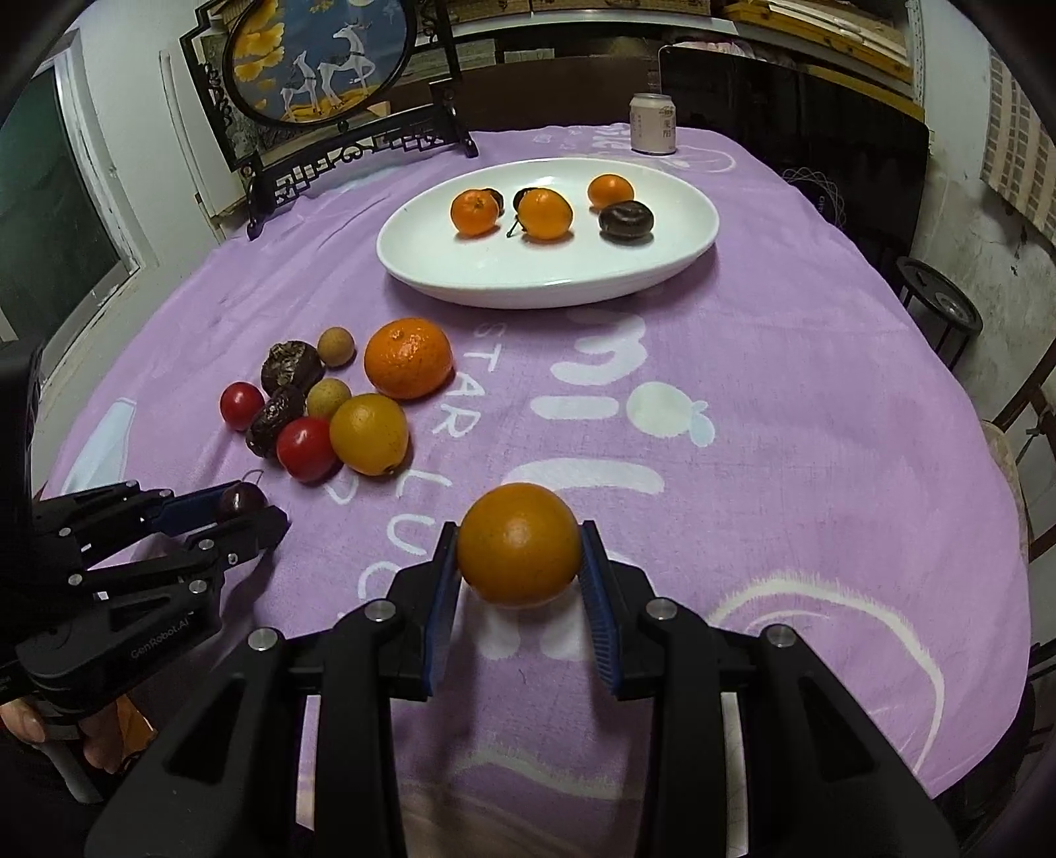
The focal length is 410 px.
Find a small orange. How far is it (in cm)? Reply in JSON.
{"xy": [520, 543], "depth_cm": 10.2}
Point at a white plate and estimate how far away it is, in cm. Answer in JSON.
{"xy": [429, 264], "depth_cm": 27.9}
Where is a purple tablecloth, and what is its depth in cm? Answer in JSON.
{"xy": [759, 344], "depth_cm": 19.5}
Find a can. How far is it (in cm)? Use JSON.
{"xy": [651, 124], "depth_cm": 40.8}
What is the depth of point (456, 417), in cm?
19.4
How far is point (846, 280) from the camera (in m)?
0.217
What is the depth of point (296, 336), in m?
0.260
